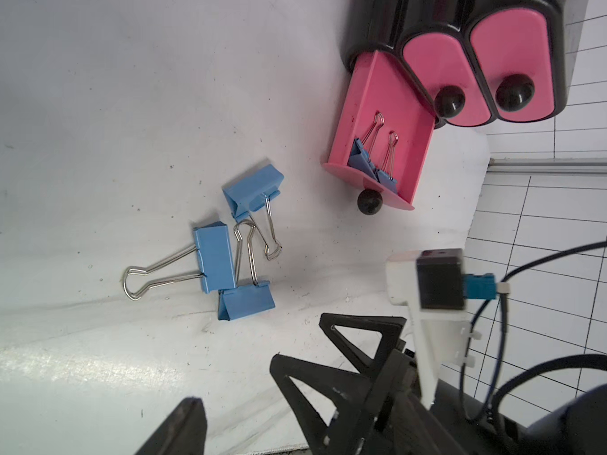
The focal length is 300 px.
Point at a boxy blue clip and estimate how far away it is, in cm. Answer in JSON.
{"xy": [211, 244], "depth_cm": 23.7}
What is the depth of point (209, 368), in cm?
27.0
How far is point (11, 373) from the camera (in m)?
0.171
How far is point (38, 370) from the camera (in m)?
0.180
